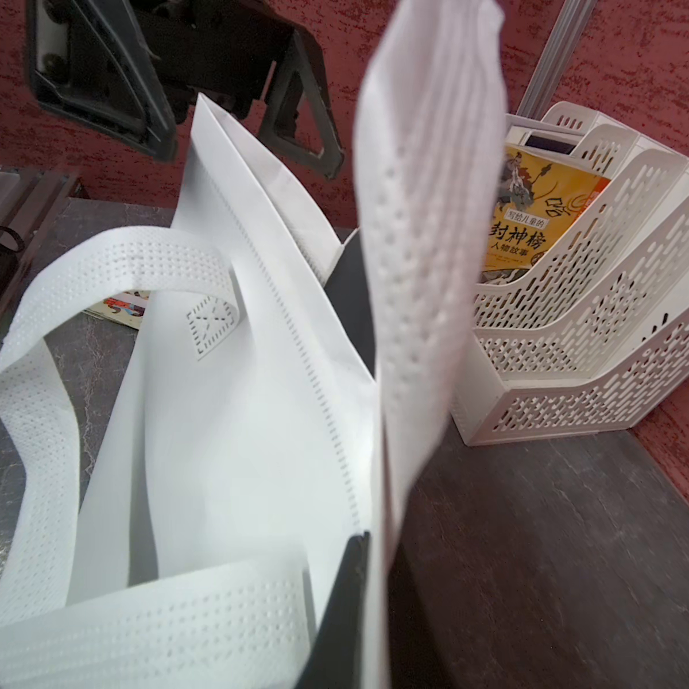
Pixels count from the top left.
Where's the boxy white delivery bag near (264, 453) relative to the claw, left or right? Left
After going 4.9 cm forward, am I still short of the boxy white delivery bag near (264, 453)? Nope
